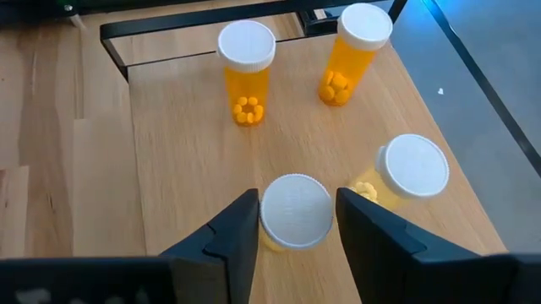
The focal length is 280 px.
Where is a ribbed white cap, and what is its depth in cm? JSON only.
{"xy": [365, 22], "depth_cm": 13.4}
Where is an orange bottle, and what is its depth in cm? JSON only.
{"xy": [247, 40], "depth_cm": 12.4}
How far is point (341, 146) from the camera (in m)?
0.173
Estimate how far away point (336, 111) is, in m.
0.183
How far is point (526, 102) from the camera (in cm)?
149.1
